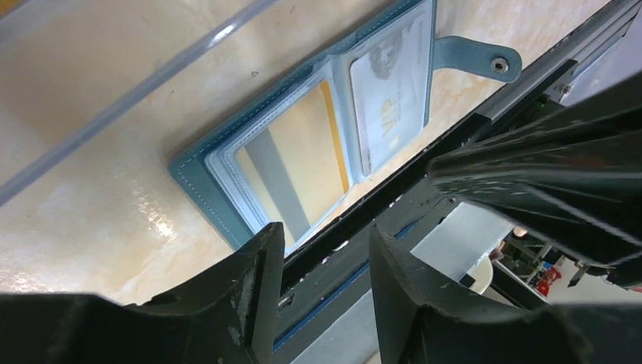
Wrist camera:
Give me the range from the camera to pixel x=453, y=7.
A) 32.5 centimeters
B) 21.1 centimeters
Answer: B
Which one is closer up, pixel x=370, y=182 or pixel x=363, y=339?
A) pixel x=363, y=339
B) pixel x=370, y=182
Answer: B
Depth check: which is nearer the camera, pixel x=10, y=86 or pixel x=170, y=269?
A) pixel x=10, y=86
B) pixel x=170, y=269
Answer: A
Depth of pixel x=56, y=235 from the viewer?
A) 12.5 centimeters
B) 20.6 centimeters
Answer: A
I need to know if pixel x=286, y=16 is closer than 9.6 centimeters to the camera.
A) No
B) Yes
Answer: A
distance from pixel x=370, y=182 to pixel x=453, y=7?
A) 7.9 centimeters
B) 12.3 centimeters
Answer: B
